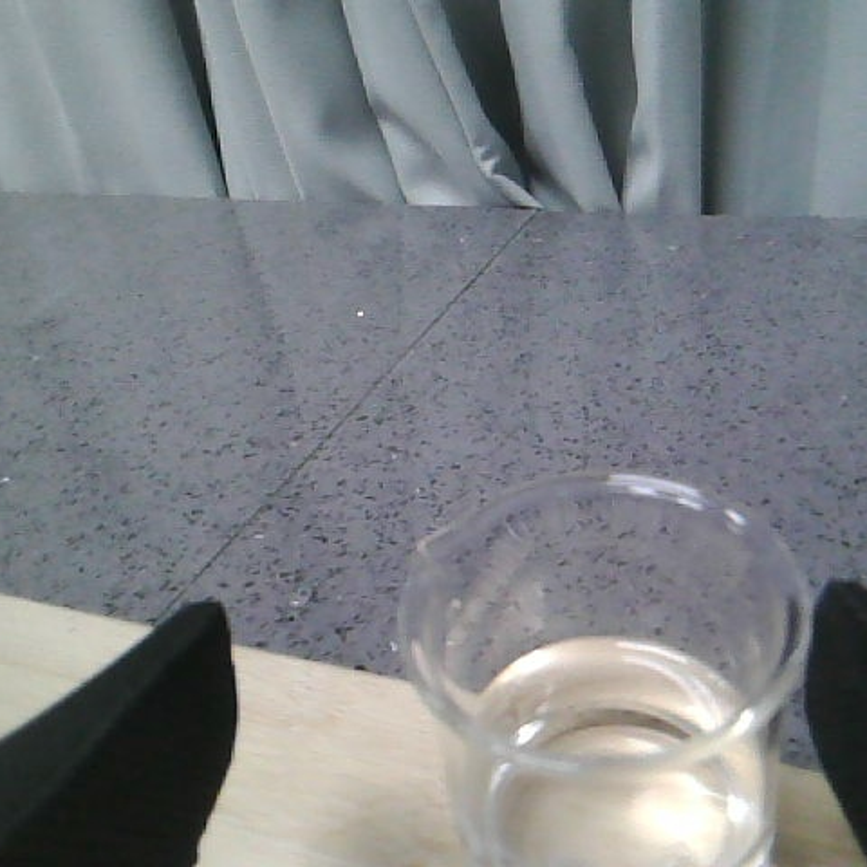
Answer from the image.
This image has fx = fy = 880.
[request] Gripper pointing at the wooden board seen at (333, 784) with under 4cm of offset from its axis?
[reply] no
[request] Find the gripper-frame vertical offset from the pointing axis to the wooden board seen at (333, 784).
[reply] down: 4.6cm
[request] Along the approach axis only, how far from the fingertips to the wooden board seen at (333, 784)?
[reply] approx. 2.7cm
